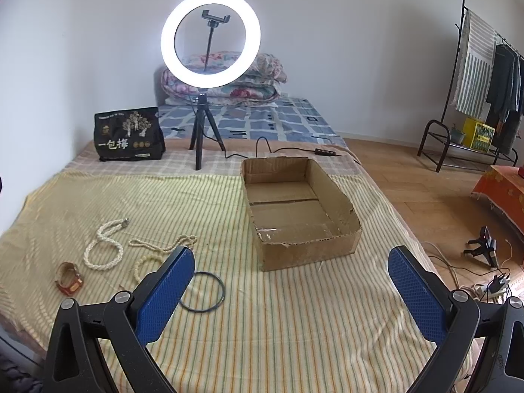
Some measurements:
**Against the cardboard box at column 303, row 221, is the clothes rack at column 446, row 144 positioned right or left in this shot?**
Right.

**in terms of distance from the camera, is the clothes rack at column 446, row 144 farther or closer than the cardboard box at column 303, row 221?**
Farther.

**Check this for me: is the cardboard box at column 303, row 221 narrower than 10 cm?**
No.

**The clothes rack at column 446, row 144 stays where it is. Does the cardboard box at column 303, row 221 need to move up or down in the image to get there?**
Up.

